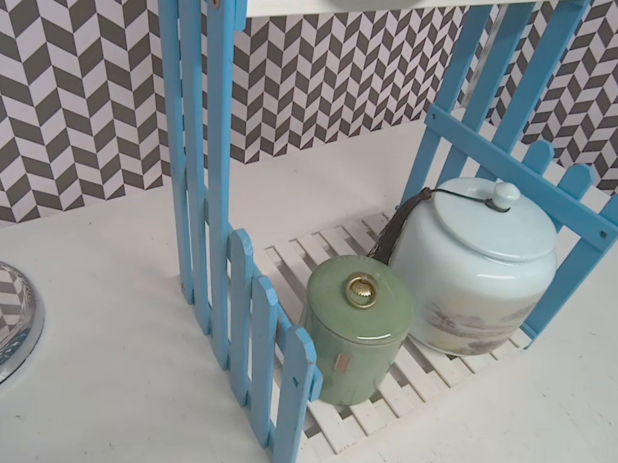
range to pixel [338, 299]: 32.0 centimetres.
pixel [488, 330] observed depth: 37.7 centimetres.
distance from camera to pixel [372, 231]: 53.9 centimetres.
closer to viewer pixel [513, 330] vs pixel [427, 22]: Pixel [513, 330].
